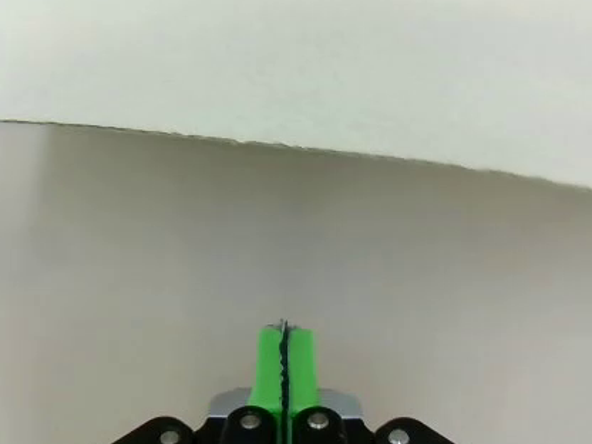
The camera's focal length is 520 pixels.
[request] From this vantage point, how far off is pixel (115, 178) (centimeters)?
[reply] The camera is separated from pixel (115, 178) by 28.2 cm.
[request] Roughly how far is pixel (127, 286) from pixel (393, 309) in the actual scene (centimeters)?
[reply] Going straight from pixel (127, 286) to pixel (393, 309) covers 14.9 cm.
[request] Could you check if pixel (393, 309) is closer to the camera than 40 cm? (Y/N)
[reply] Y
